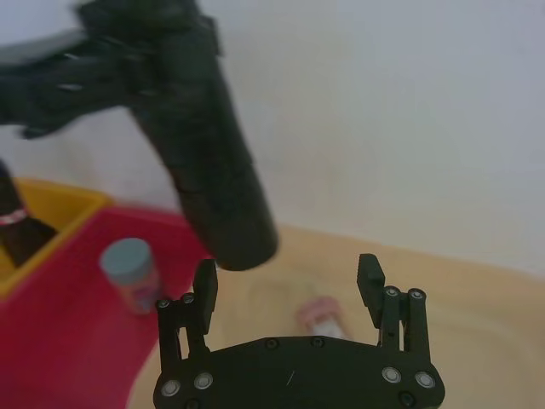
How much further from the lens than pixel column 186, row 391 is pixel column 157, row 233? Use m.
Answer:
0.327 m
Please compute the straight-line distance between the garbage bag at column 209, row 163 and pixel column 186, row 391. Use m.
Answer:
0.098 m
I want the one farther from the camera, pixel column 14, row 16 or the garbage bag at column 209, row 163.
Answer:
Pixel column 14, row 16
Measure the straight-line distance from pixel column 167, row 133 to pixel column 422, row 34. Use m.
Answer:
0.202 m
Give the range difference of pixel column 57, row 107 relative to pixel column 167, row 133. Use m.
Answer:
-0.031 m
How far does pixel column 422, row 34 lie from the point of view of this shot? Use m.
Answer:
0.240 m
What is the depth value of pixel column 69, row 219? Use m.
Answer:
0.484 m
